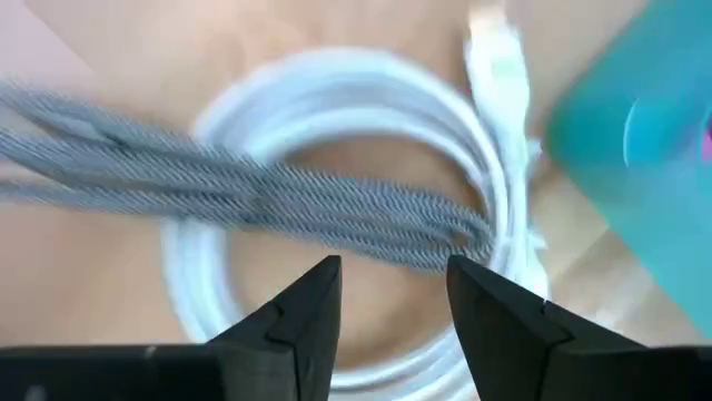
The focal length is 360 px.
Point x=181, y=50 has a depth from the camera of 0.122 metres.
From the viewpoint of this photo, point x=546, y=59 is 0.140 metres away.
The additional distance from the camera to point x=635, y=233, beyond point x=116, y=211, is 0.035 metres.
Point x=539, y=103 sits 0.144 metres from the camera.
